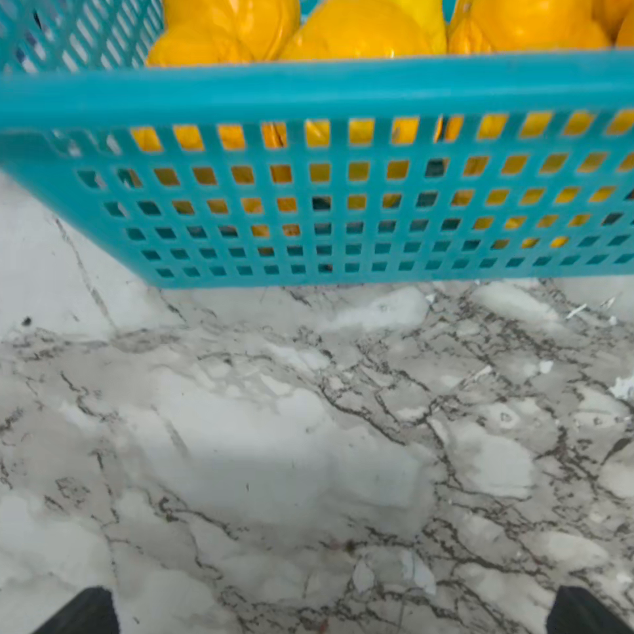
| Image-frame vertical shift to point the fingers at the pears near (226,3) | Up. |
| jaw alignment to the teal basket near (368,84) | Right: 9 millimetres; up: 94 millimetres. |
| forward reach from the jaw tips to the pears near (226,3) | 179 millimetres. |
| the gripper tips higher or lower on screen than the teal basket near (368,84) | Lower. |
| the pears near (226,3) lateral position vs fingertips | Left: 43 millimetres. |
